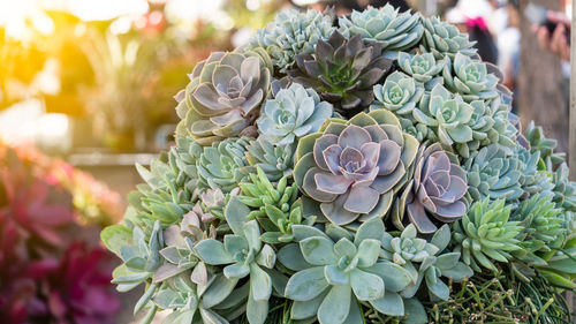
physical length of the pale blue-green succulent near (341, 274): 15 cm.
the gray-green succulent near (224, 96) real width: 15 cm.
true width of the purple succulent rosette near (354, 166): 14 cm.
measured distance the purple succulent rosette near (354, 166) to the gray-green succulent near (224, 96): 20 cm.
